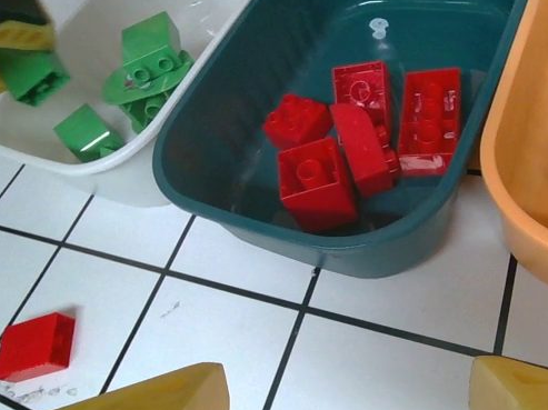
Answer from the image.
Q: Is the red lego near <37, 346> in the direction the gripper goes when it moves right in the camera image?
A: No.
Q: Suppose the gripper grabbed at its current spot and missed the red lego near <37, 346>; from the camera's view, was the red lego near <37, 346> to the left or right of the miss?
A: Left.
